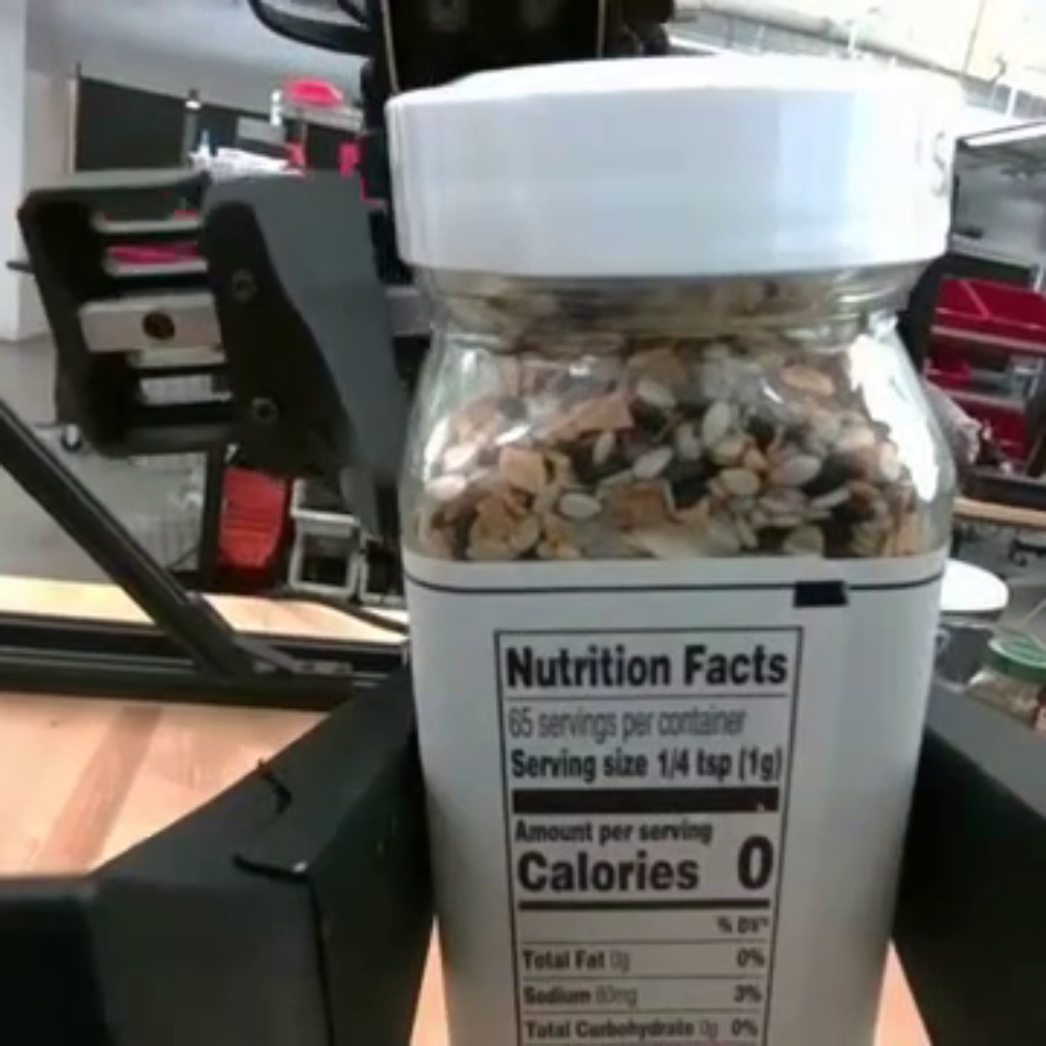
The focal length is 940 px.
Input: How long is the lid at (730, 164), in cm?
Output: 3.8 centimeters.
